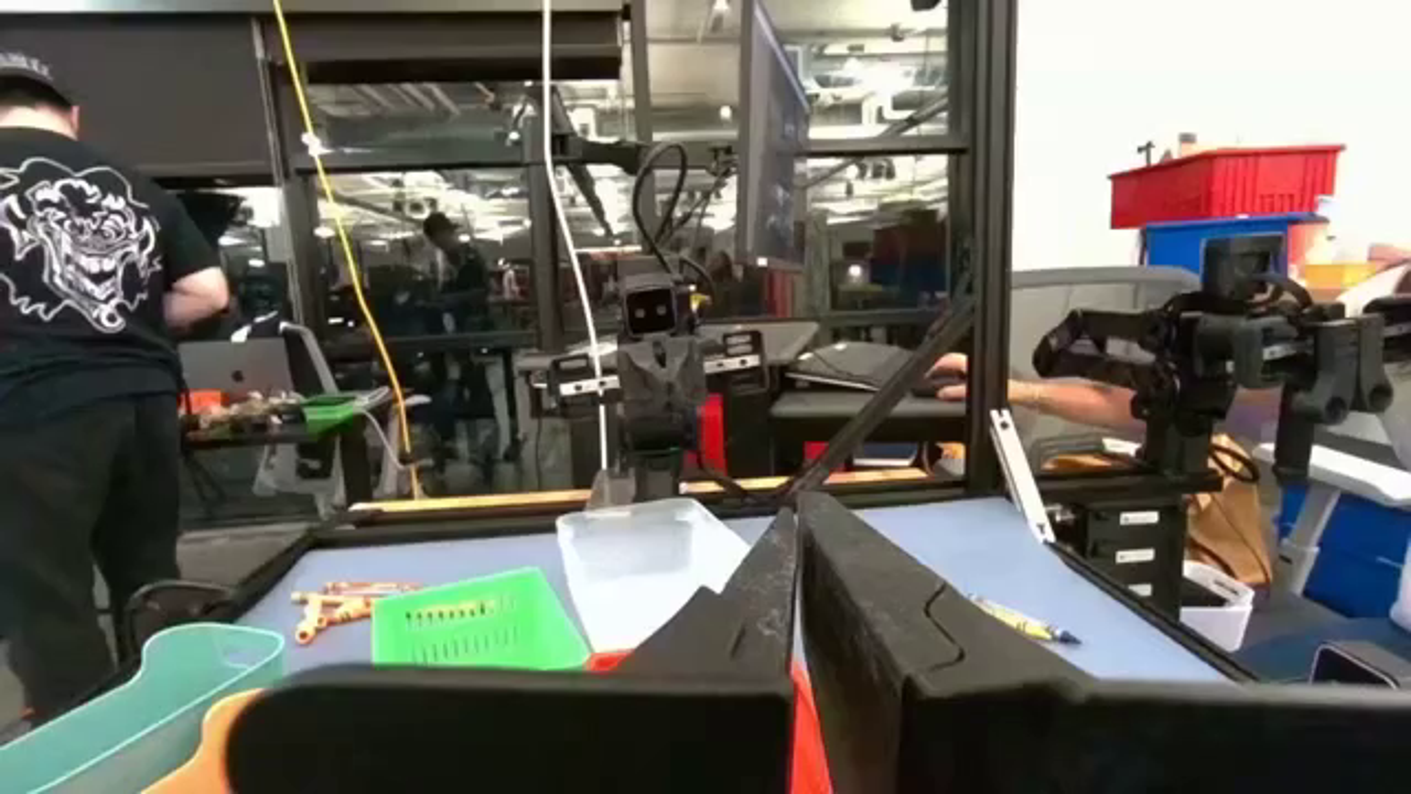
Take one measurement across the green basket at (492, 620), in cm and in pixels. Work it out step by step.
Real span ≈ 12.9 cm
Opposite edges: (373, 619), (569, 619)
Apparent span = 569 - 373 = 196 px
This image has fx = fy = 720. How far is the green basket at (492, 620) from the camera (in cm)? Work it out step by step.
Distance from the camera = focal length · real span / apparent span = 720 · 12.9 / 196 = 47.4 cm
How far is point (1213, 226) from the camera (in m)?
2.131
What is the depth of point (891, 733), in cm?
6.1
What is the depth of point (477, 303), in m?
3.383
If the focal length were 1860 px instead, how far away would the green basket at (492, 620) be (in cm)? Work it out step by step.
Distance from the camera = focal length · real span / apparent span = 1860 · 12.9 / 196 = 122.4 cm
